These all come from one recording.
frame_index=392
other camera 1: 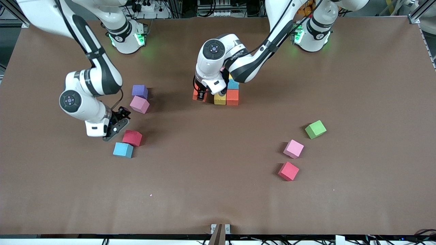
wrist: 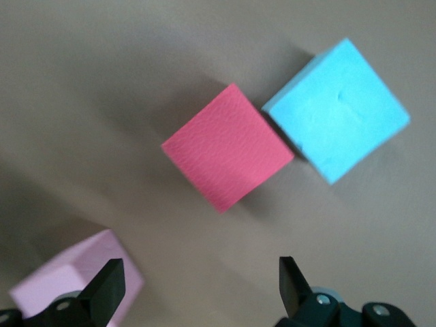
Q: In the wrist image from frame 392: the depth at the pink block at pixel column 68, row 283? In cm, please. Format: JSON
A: {"answer_cm": 19.2}
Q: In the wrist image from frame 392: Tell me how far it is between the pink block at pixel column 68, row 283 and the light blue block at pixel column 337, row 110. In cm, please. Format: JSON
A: {"answer_cm": 21.9}
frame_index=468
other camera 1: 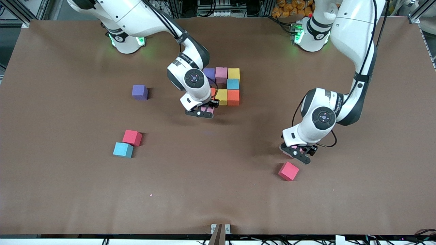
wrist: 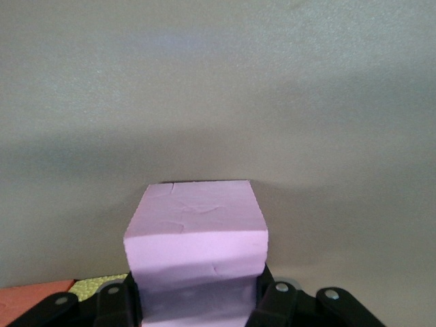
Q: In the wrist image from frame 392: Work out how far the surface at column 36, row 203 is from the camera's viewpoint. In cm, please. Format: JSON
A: {"answer_cm": 24.7}
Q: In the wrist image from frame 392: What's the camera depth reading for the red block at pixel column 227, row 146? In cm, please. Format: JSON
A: {"answer_cm": 16.0}
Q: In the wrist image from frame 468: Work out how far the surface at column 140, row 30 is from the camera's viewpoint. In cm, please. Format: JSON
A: {"answer_cm": 15.0}
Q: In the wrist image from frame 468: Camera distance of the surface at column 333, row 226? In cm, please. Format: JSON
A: {"answer_cm": 18.1}
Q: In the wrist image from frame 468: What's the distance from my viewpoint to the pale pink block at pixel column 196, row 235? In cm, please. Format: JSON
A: {"answer_cm": 11.8}
